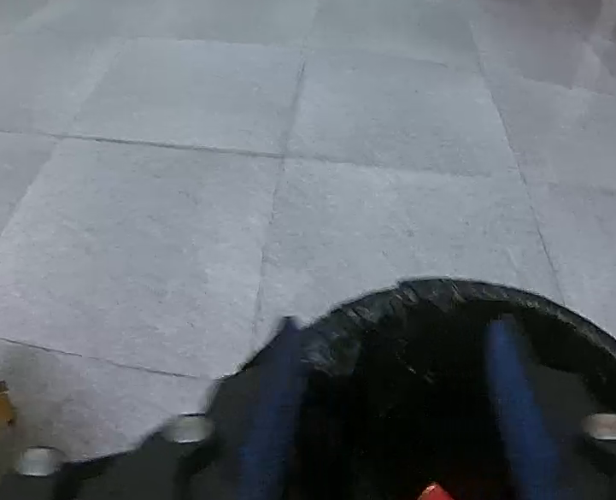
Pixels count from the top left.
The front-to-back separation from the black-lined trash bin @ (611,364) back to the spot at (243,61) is 89cm.
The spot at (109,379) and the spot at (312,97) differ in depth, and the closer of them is the spot at (109,379).
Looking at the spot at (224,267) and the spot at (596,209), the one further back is the spot at (596,209).
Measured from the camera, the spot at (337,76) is 124cm away.
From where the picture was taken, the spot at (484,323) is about 42cm away.
